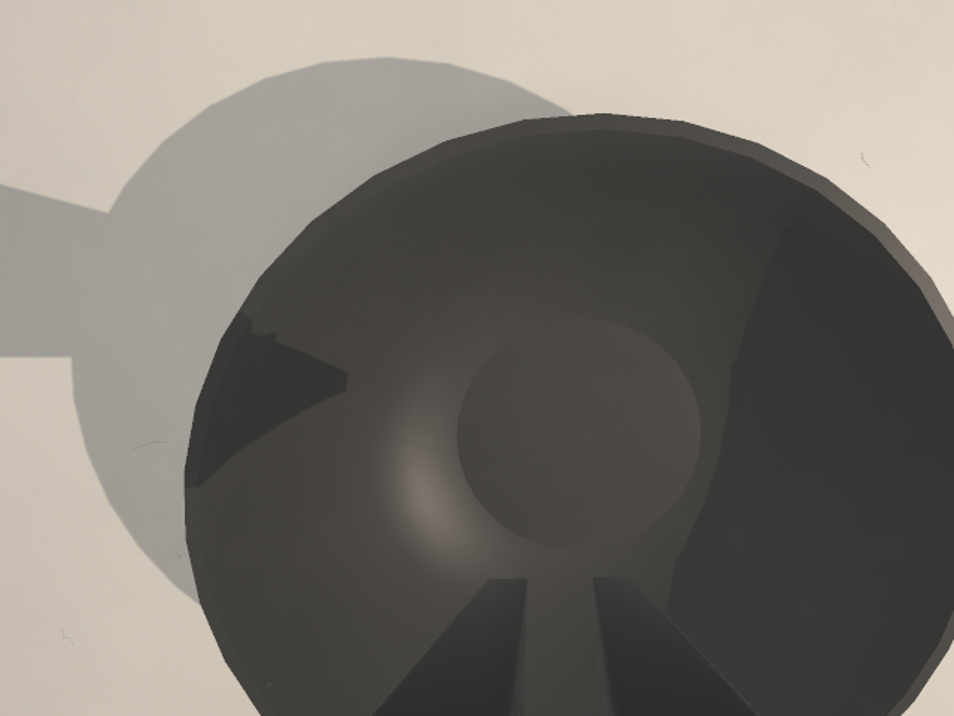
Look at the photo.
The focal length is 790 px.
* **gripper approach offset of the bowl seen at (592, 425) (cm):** 9.7
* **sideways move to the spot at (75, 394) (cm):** 13.9 left
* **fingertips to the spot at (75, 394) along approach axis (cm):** 9.6
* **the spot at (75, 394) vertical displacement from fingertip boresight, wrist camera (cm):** 0.8 up
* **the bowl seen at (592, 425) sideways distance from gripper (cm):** 1.0 right
